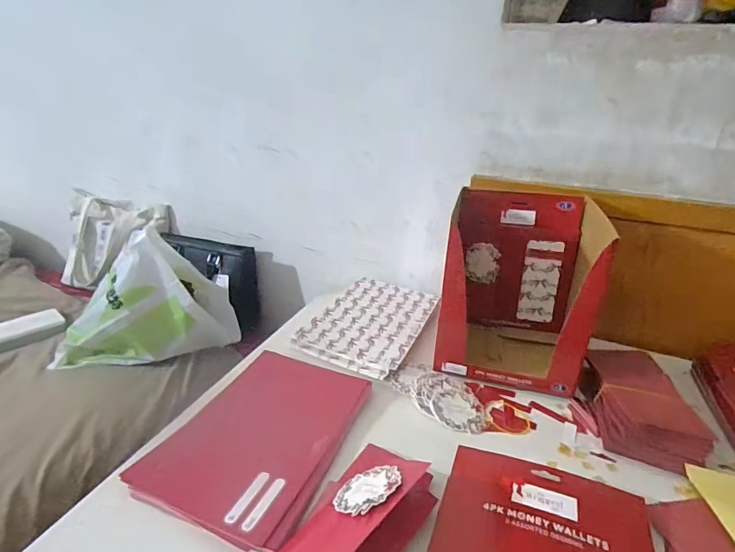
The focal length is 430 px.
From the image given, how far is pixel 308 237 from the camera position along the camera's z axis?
3.274 ft

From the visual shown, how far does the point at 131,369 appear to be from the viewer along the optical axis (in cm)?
81.5

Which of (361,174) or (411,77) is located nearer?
(411,77)

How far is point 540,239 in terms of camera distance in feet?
2.384

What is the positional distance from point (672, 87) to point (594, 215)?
22.4cm

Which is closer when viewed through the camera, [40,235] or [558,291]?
[558,291]

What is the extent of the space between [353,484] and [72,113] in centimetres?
120.1

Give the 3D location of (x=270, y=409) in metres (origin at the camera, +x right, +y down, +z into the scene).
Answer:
(-0.123, 0.171, 0.544)

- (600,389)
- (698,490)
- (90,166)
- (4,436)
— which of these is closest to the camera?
(698,490)

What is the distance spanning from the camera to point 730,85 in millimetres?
645

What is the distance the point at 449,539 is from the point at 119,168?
1250mm

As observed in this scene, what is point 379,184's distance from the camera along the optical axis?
35.07 inches

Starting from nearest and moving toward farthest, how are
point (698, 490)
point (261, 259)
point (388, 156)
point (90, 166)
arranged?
1. point (698, 490)
2. point (388, 156)
3. point (261, 259)
4. point (90, 166)

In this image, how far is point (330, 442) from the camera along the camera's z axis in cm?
50.9

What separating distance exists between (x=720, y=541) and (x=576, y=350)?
23.1cm

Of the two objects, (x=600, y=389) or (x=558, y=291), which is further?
(x=558, y=291)

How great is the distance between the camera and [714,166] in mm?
699

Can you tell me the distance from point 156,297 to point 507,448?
2.082ft

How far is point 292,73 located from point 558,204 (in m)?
0.581

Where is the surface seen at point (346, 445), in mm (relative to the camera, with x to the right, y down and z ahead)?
(-25, 202, 509)

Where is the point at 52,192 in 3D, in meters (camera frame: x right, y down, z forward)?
(-0.864, -0.230, 1.167)

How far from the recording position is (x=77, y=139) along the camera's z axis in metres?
1.170

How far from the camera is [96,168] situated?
3.882 ft
